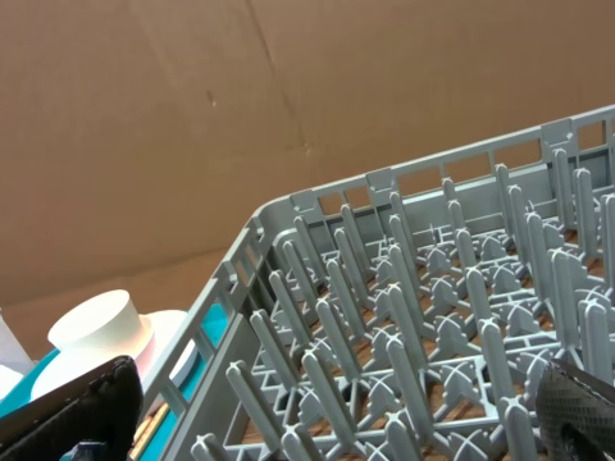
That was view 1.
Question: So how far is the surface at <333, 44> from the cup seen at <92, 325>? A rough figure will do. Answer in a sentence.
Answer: The distance of the surface at <333, 44> from the cup seen at <92, 325> is about 42 cm.

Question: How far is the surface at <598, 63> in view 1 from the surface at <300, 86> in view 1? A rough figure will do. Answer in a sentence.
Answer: In the real scene, the surface at <598, 63> in view 1 and the surface at <300, 86> in view 1 are separated by 37 cm, point to point.

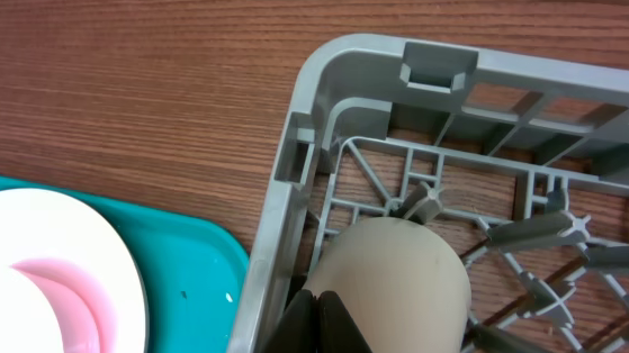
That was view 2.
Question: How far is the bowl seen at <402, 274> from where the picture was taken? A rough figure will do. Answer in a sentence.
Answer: The distance between the lens and the bowl seen at <402, 274> is 13 cm.

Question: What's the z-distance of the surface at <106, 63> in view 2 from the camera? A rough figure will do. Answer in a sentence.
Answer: The distance from the camera to the surface at <106, 63> in view 2 is 29 cm.

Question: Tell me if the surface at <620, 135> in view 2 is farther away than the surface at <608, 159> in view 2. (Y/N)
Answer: N.

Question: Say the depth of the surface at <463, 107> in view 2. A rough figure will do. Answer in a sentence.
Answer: From where the picture was taken, the surface at <463, 107> in view 2 is about 18 cm away.

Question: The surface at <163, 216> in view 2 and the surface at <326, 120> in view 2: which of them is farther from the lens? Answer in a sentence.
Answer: From the camera's viewpoint, the farther of the surface at <163, 216> in view 2 and the surface at <326, 120> in view 2 is the surface at <163, 216> in view 2.

